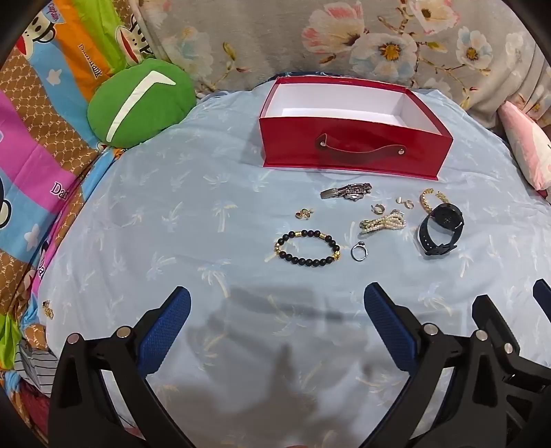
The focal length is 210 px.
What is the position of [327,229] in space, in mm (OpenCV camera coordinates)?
(67, 7, 268)

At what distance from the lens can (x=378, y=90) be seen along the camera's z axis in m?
0.399

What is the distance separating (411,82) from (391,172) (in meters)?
0.483

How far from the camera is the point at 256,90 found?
55.0 cm

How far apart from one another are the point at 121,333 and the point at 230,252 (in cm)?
20.2

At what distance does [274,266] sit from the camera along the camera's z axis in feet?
0.801

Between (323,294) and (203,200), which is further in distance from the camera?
(203,200)

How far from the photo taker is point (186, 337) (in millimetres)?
199

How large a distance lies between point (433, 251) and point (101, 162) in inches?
30.17

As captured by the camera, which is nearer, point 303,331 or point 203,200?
point 303,331

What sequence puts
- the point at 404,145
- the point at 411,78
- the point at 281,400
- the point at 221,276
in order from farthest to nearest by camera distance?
the point at 411,78 > the point at 404,145 > the point at 221,276 > the point at 281,400

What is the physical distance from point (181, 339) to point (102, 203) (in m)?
0.373

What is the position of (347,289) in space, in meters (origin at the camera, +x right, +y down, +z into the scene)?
(0.080, 0.073, 0.217)

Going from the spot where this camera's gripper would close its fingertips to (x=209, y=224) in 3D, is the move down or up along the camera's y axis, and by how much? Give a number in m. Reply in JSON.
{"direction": "up", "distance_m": 0.033}

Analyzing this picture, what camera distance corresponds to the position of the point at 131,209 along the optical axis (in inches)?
13.20

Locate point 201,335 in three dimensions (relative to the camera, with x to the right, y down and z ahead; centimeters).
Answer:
(-8.2, 12.2, 20.0)

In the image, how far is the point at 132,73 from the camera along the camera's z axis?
0.429 meters

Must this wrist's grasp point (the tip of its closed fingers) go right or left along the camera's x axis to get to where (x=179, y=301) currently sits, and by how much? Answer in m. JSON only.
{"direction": "left", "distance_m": 0.049}

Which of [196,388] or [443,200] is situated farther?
[443,200]

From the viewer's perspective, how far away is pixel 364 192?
0.291 m

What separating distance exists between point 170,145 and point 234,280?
0.407 m

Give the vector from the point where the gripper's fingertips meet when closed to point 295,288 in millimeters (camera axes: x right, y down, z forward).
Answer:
(23, 37, 94)

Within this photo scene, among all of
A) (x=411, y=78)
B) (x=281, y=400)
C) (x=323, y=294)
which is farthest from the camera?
(x=411, y=78)

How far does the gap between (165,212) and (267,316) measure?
235 mm

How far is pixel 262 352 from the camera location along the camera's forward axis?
7.34 inches

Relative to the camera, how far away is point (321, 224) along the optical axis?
27.3cm

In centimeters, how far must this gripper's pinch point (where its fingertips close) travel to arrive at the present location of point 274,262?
11.7
